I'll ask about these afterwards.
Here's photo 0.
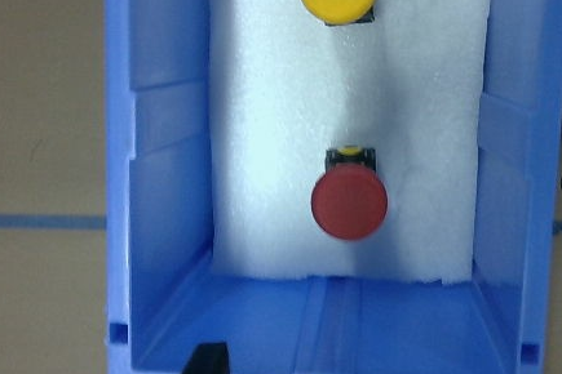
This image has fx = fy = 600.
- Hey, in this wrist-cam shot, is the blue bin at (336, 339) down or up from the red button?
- down
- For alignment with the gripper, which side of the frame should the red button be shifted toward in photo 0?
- right
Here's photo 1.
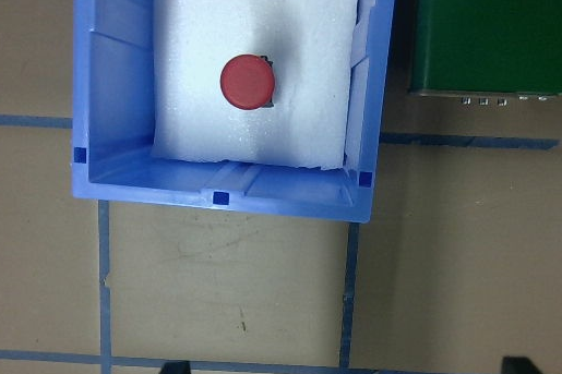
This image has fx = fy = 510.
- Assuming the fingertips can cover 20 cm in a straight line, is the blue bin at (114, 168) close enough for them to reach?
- no
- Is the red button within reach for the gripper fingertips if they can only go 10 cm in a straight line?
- no
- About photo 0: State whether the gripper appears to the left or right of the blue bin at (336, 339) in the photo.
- right
